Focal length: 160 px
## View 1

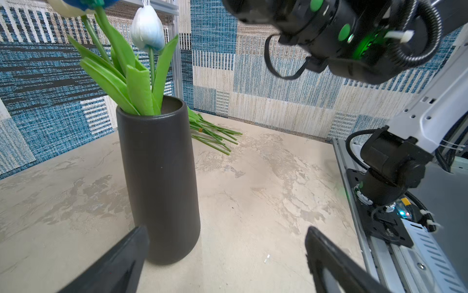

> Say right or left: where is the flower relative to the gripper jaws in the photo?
left
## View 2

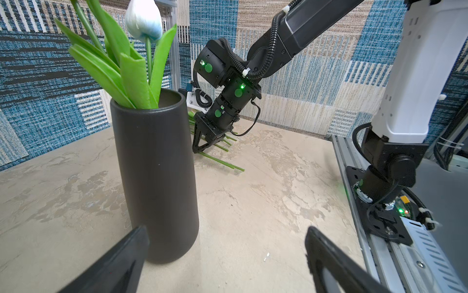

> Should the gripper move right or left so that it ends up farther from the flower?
right
